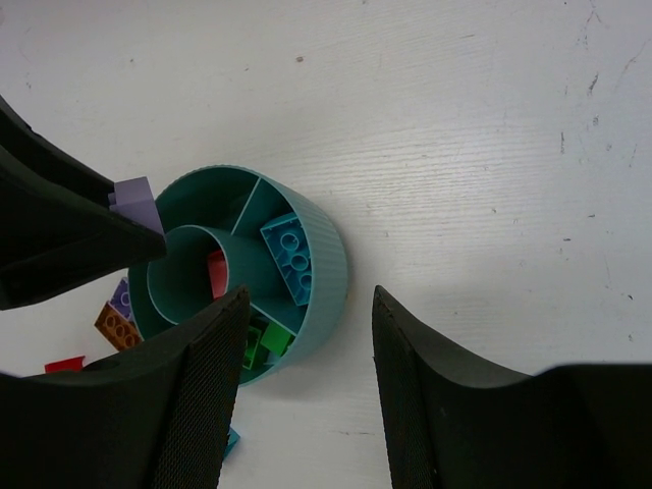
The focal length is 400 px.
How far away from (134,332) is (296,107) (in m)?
0.27

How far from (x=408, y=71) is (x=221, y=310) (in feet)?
0.93

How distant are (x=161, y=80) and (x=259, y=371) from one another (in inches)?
12.59

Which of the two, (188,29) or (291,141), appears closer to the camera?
(291,141)

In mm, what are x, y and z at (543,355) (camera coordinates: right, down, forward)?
(151, 73, 275)

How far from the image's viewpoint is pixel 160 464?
0.07m

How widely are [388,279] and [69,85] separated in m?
0.45

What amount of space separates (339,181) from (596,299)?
20.7 cm

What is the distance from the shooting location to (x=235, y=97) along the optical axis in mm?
384

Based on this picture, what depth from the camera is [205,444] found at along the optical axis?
97 mm

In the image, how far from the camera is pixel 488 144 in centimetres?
29.8

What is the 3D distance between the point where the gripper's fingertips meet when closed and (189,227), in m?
0.13

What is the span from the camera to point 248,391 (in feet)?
1.17

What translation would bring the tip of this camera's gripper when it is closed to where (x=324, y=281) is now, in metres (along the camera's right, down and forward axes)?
(0.005, 0.003, 0.105)

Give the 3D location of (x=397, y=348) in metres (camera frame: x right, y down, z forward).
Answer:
(0.017, 0.023, 0.093)

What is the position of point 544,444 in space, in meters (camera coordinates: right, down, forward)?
(0.021, 0.019, 0.038)

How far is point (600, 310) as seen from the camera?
265mm

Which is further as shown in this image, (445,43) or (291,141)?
(291,141)

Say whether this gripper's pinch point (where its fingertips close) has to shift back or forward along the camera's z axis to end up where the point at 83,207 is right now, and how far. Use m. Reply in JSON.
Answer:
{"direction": "forward", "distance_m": 0.044}

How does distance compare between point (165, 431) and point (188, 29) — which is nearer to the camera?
point (165, 431)

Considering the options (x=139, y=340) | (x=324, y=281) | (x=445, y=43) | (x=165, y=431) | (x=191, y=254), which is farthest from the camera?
(x=139, y=340)

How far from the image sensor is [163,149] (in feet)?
1.35

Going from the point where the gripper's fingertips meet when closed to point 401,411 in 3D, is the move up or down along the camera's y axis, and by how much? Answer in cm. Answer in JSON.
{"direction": "down", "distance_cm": 1.9}

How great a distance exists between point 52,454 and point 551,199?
308 millimetres

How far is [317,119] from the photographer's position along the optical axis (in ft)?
1.15

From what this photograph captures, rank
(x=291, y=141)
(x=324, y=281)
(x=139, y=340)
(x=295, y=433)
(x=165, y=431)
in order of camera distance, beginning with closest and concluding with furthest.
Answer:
(x=165, y=431), (x=324, y=281), (x=295, y=433), (x=291, y=141), (x=139, y=340)

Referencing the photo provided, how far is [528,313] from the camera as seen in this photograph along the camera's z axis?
0.921 ft
